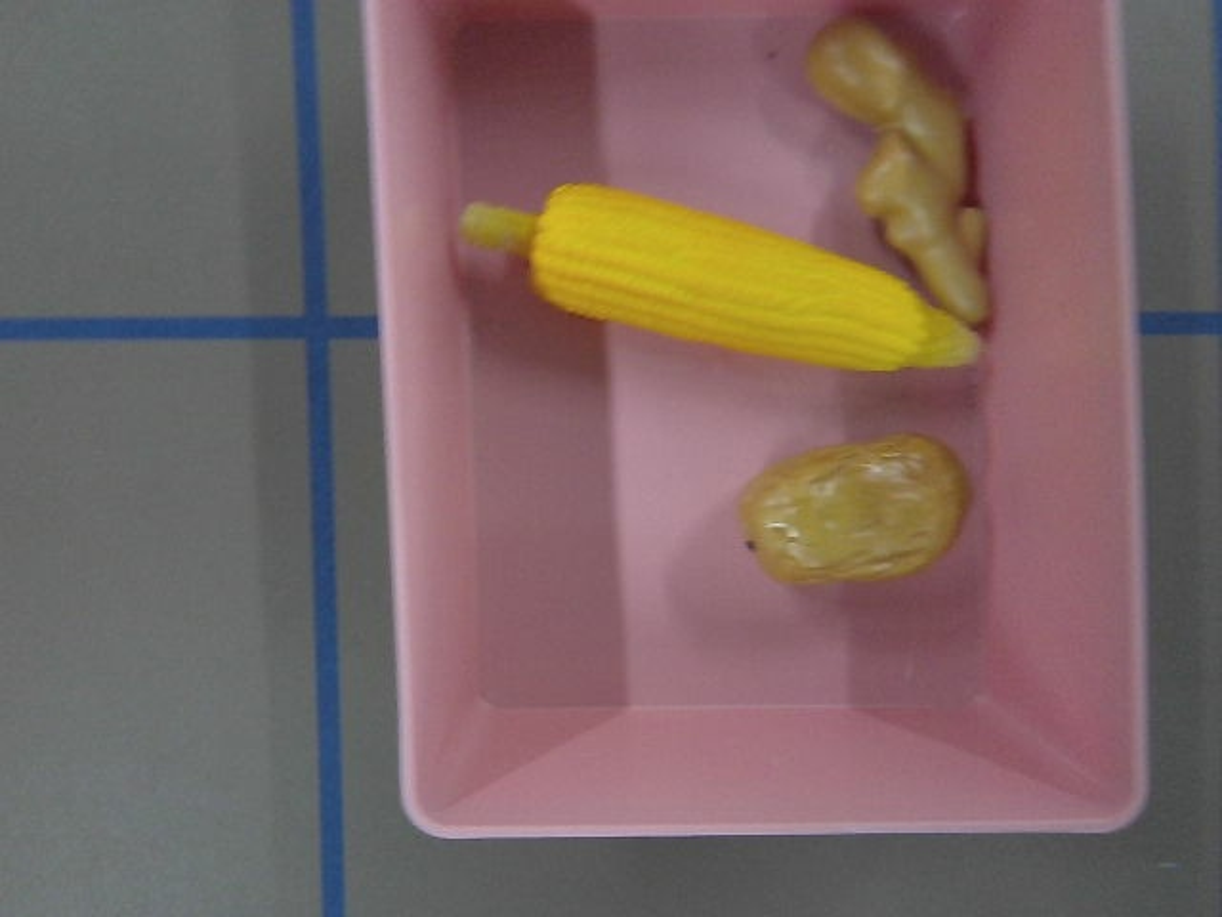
Ignore everything else; how wide is the corn?
Options: 3 in | 2 in | 5 in | 1 in
-> 2 in
how big is the corn lengthwise
Options: 8 in | 5 in
-> 8 in
Estimate the true distance between the corn @ (737,281) and the bin @ (631,575).
Options: 3 in | 1 in | 5 in
-> 5 in
